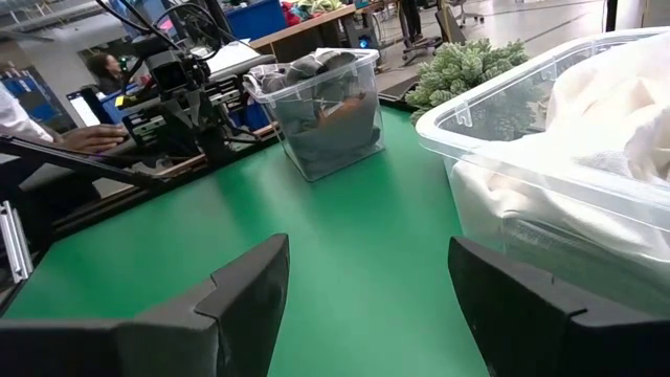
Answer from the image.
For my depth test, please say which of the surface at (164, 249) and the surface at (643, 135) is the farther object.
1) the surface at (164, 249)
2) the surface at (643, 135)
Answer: 1
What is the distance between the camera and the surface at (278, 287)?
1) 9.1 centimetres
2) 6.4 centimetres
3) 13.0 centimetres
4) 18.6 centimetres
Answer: 1
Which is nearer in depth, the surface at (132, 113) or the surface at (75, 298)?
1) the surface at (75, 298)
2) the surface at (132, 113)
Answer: 1
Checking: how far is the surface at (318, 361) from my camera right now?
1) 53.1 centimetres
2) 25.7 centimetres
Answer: 2
